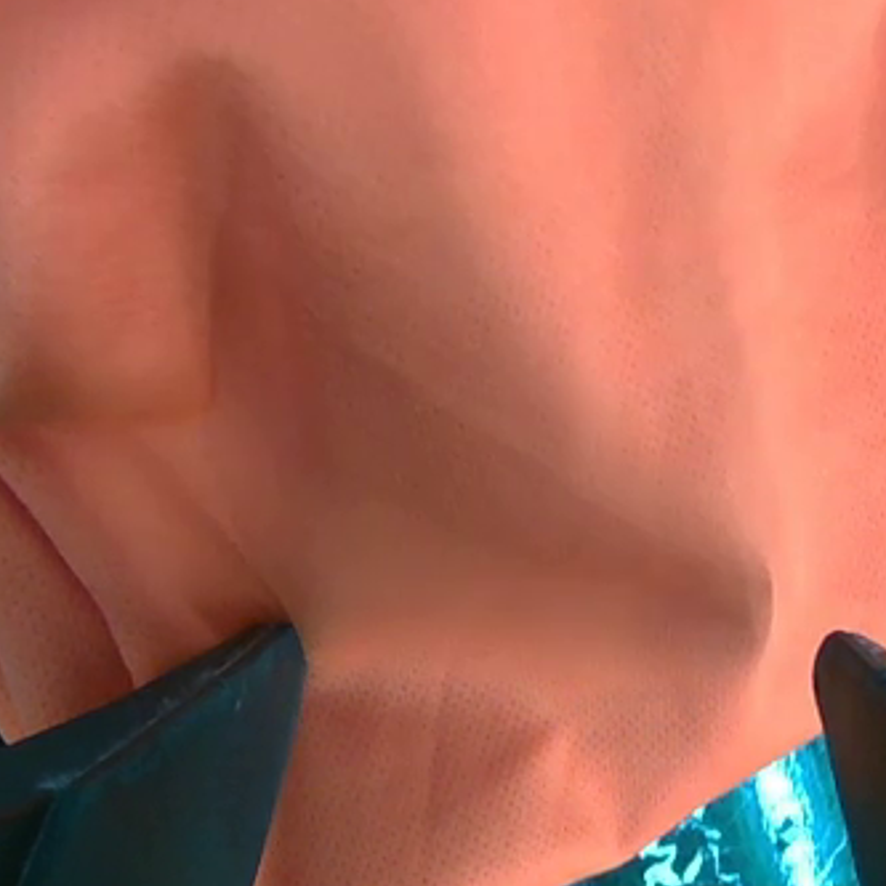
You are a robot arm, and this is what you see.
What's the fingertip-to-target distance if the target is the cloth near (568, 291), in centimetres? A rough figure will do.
About 5 cm.
